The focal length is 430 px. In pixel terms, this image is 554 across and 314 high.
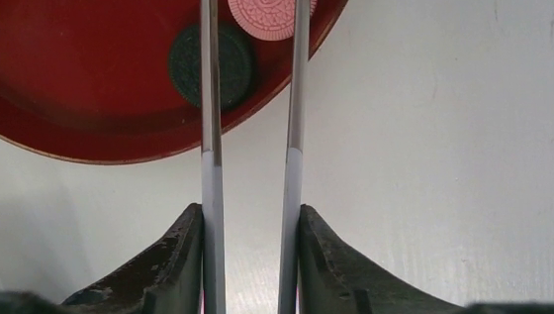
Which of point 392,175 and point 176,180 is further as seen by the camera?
point 176,180

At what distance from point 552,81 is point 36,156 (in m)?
0.298

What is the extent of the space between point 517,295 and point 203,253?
201mm

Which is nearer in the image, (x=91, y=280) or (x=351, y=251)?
(x=351, y=251)

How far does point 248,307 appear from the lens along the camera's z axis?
277mm

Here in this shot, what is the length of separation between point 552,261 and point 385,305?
0.698 feet

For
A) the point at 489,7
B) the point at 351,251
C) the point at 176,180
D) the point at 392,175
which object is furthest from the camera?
the point at 176,180

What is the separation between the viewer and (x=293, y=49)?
0.200 meters

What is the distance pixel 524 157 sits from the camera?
22.0 cm

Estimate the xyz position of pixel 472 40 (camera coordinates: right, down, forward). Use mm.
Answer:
(93, -56, 208)

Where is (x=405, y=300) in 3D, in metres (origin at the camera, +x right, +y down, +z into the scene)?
(0.021, 0.024, 0.072)

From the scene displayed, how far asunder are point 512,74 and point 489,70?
0.036 ft

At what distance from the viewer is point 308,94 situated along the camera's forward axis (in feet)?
0.746

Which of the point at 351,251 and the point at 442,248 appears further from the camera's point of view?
the point at 442,248

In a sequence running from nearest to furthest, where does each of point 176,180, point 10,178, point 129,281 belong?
point 129,281, point 176,180, point 10,178

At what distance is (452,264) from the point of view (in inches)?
9.57

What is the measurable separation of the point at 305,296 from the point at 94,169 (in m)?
0.192

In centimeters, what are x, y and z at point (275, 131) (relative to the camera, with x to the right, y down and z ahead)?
(-0.1, -1.4, 23.8)

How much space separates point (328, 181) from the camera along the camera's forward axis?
9.50 inches

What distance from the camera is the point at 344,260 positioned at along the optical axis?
95 mm

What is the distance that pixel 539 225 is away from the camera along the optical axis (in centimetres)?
22.8

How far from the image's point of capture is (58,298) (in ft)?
0.999

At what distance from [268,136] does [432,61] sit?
92 millimetres
